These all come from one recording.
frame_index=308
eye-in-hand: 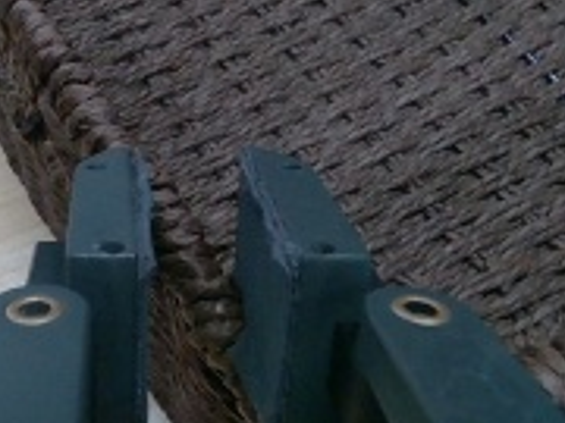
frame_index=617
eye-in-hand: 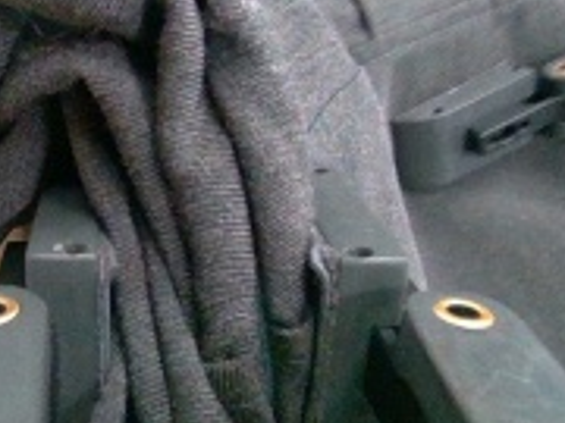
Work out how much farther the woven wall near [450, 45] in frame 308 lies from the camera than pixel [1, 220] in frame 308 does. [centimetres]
From the viewpoint, the woven wall near [450, 45] in frame 308 is farther than pixel [1, 220] in frame 308 by approximately 4.5 centimetres.
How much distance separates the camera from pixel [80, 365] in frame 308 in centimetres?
The z-distance from the camera to pixel [80, 365] in frame 308 is 6.5 centimetres.
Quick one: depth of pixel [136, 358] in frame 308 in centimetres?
Pixel [136, 358] in frame 308 lies at roughly 8.3 centimetres from the camera.
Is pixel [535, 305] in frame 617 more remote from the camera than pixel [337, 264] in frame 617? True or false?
True
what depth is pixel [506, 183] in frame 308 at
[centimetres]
Pixel [506, 183] in frame 308 appears at a camera distance of 23.9 centimetres.
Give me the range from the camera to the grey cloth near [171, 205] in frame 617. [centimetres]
The grey cloth near [171, 205] in frame 617 lies at roughly 8.8 centimetres from the camera.
